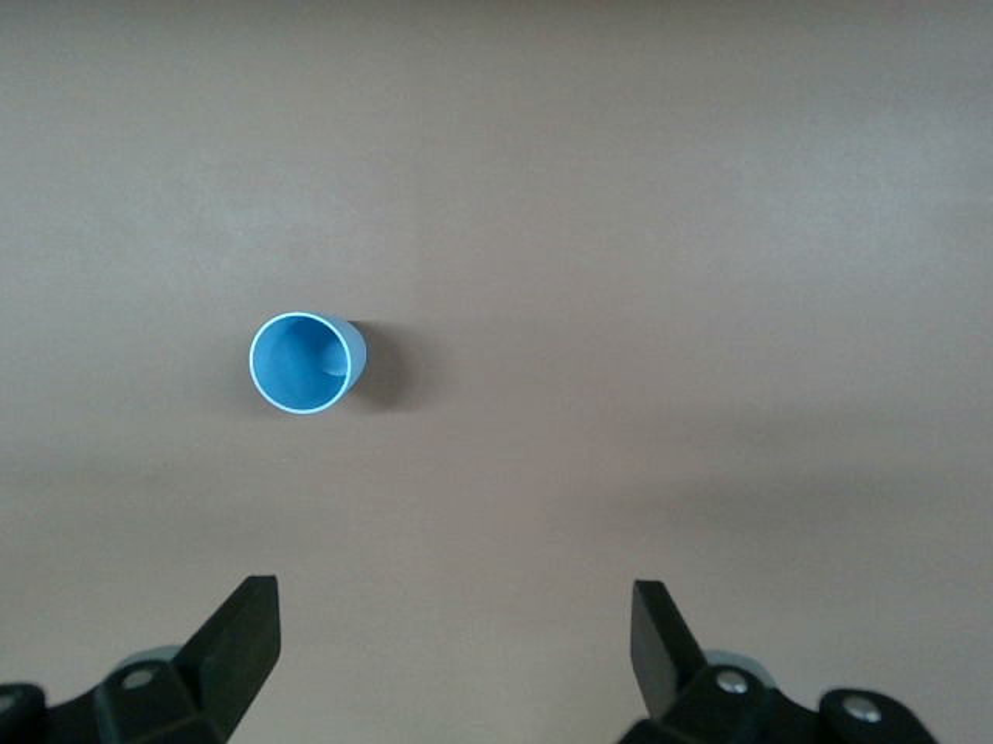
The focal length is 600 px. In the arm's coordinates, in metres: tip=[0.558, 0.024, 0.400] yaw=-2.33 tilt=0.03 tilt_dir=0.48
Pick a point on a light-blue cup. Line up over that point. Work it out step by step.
Light-blue cup: at (307, 365)
Spot straight below the gripper: (496, 392)
Error right in the picture ≈ -0.173 m
Error up in the picture ≈ 0.029 m
Picture right, in the arm's axes = (cos(yaw), sin(yaw)) = (cos(-2.33), sin(-2.33)) = (-0.688, -0.725)
Picture up, in the arm's axes = (-sin(yaw), cos(yaw)) = (0.725, -0.688)
Move = error right * picture right + error up * picture up = -0.173 * (-0.688, -0.725) + 0.029 * (0.725, -0.688) = (0.140, 0.105) m
Goal = tip + move = (0.558, 0.024) + (0.140, 0.105) = (0.698, 0.129) m
Length of the move = sqrt(0.140^2 + 0.105^2) = 0.175 m
Lined up before the move (within 0.02 m)? 0.175 >= 0.02, so no
